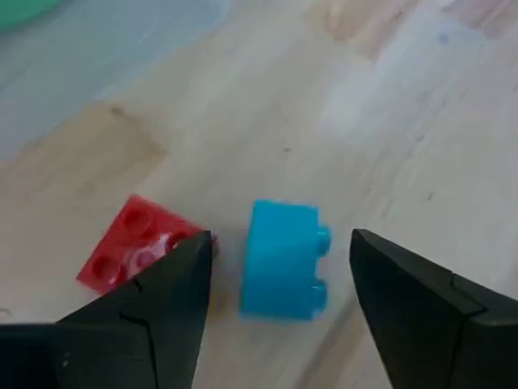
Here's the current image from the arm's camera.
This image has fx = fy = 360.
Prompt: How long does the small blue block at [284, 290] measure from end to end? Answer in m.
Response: about 0.031 meters

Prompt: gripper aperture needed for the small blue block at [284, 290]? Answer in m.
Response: about 0.019 meters

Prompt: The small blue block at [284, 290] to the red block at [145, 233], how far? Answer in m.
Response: about 0.046 meters

